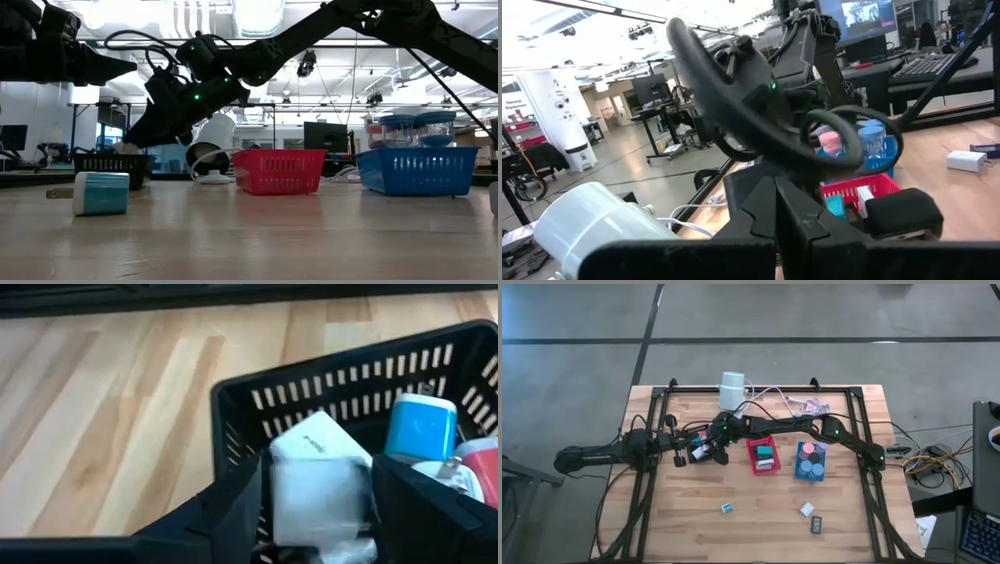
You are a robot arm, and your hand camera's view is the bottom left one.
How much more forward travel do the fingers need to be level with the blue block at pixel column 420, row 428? 0.045 m
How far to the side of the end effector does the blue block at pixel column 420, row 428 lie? 0.051 m to the right
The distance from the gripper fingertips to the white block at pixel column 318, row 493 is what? 0.023 m
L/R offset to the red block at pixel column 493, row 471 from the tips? 0.076 m to the right
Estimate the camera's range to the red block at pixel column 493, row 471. 0.134 m
